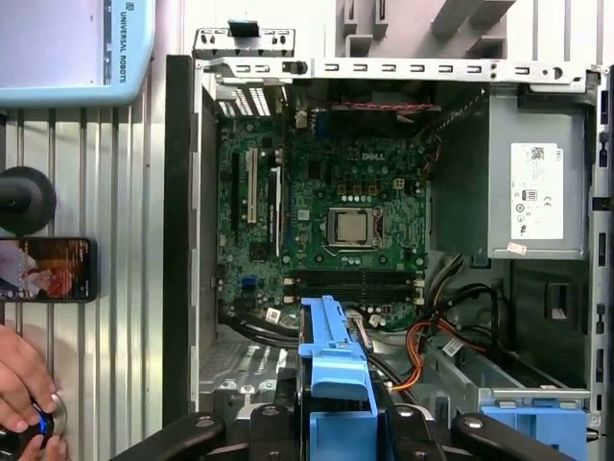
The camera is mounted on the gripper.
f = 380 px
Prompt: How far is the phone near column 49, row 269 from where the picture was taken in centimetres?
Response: 45.3 cm

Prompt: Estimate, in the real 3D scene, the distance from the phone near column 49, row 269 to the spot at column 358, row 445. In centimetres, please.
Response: 47.1 cm

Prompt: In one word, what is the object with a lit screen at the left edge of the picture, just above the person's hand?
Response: Phone

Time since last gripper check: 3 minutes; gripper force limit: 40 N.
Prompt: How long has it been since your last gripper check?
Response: 3 minutes

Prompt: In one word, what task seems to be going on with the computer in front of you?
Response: Disassembly

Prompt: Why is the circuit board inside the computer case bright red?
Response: The circuit board is actually green, not red.

